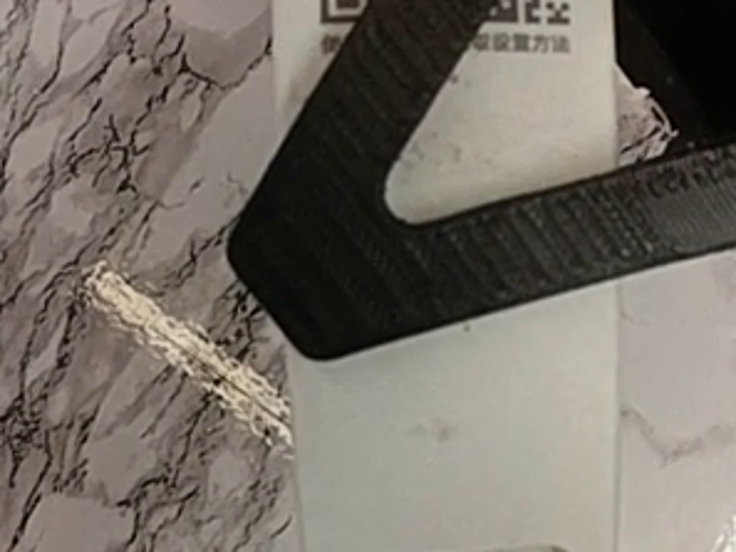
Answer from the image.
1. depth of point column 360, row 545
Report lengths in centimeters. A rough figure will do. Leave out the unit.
8
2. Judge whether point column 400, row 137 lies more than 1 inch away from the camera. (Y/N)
Y
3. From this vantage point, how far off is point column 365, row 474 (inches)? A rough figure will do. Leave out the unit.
3
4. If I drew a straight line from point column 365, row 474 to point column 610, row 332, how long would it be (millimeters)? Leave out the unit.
29
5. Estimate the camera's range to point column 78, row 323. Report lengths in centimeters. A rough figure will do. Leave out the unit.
23
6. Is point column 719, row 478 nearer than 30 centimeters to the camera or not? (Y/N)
Y
